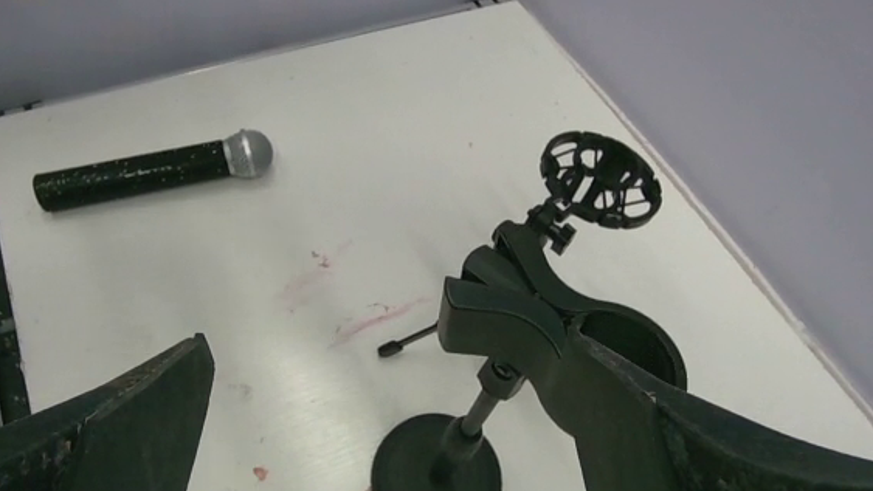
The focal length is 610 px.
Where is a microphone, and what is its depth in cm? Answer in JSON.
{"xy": [244, 157], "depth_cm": 62.3}
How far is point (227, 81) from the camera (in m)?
0.732
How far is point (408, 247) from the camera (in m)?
0.635
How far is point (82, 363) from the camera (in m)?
0.536
